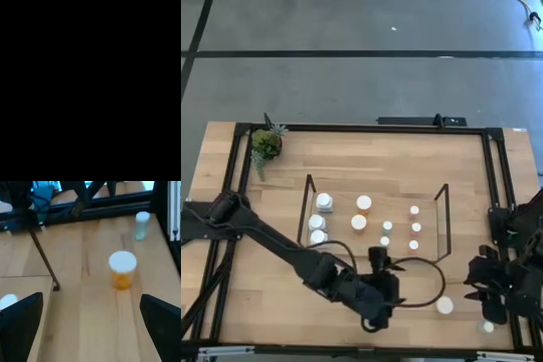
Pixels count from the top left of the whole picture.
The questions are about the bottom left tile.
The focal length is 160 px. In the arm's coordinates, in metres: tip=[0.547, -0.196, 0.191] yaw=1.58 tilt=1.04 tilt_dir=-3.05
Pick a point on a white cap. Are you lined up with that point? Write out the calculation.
White cap: at (122, 269)
Where the gripper would land if it went straight down: (102, 360)
Error right in the image ≈ 0.046 m
Error up in the image ≈ 0.118 m
Image right, in the arm's axes = (cos(yaw), sin(yaw)) = (cos(1.58), sin(1.58)) = (-0.009, 1.000)
Image up, in the arm's axes = (-sin(yaw), cos(yaw)) = (-1.000, -0.009)
Move = error right · image right + error up · image up = 0.046 · (-0.009, 1.000) + 0.118 · (-1.000, -0.009) = (-0.118, 0.045) m
Goal = tip + move = (0.547, -0.196) + (-0.118, 0.045) = (0.429, -0.151) m
Length of the move = √((-0.118)² + 0.045²) = 0.126 m
Lined up (within 0.02 m)? 0.126 ≥ 0.02, so no
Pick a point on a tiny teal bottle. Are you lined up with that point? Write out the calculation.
Tiny teal bottle: at (141, 224)
Where the gripper would land if it went straight down: (102, 360)
Error right in the image ≈ 0.106 m
Error up in the image ≈ 0.238 m
Image right, in the arm's axes = (cos(yaw), sin(yaw)) = (cos(1.58), sin(1.58)) = (-0.009, 1.000)
Image up, in the arm's axes = (-sin(yaw), cos(yaw)) = (-1.000, -0.009)
Move = error right · image right + error up · image up = 0.106 · (-0.009, 1.000) + 0.238 · (-1.000, -0.009) = (-0.239, 0.104) m
Goal = tip + move = (0.547, -0.196) + (-0.239, 0.104) = (0.308, -0.092) m
Length of the move = √((-0.239)² + 0.104²) = 0.261 m
Lined up (within 0.02 m)? 0.261 ≥ 0.02, so no
